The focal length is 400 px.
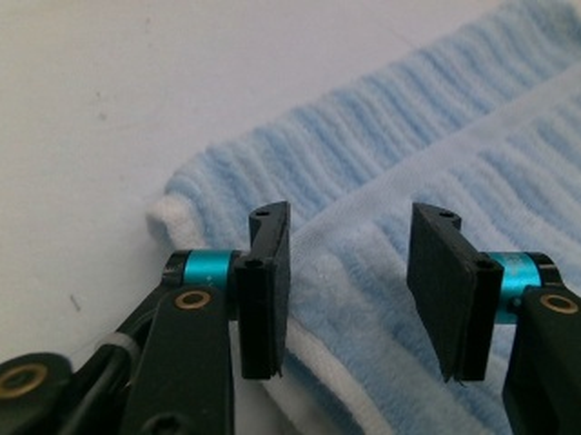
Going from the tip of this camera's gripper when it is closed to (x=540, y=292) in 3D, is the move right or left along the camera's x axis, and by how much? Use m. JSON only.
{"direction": "right", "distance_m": 0.030}

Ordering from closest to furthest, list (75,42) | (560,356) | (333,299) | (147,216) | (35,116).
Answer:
1. (560,356)
2. (333,299)
3. (147,216)
4. (35,116)
5. (75,42)

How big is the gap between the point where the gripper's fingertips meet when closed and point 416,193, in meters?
0.045

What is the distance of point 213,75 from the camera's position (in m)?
0.169

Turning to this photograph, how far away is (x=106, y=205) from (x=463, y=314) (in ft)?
0.359

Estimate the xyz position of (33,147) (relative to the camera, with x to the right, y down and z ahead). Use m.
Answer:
(-0.087, -0.024, 0.137)

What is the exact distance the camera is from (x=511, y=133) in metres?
0.173

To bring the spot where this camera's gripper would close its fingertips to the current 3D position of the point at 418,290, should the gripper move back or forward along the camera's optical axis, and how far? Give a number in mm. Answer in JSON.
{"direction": "back", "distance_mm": 18}

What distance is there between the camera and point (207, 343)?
0.197 ft

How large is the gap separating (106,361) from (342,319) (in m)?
0.054

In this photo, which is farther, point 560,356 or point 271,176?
point 271,176

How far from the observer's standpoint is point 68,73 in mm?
158

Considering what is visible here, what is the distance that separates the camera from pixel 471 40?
194 mm

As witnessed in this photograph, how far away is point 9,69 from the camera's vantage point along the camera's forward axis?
0.155 metres

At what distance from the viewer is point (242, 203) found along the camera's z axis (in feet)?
0.387

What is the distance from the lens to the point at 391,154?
0.508 ft

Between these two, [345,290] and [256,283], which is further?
[345,290]

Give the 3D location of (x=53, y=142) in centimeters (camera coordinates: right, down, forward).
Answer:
(-8.1, -2.6, 14.0)

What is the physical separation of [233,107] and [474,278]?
12.0cm

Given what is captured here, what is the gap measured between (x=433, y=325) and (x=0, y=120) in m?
0.155

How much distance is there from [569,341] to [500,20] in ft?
0.670

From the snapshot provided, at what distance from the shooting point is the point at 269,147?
137 mm

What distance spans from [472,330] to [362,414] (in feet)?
0.104

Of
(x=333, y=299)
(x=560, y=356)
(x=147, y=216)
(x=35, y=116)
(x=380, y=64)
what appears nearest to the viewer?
(x=560, y=356)

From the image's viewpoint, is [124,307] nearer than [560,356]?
No

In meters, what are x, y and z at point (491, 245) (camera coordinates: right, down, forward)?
(0.067, 0.009, 0.127)

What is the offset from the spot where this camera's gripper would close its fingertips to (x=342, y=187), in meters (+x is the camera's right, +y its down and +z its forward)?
(0.002, -0.018, 0.022)
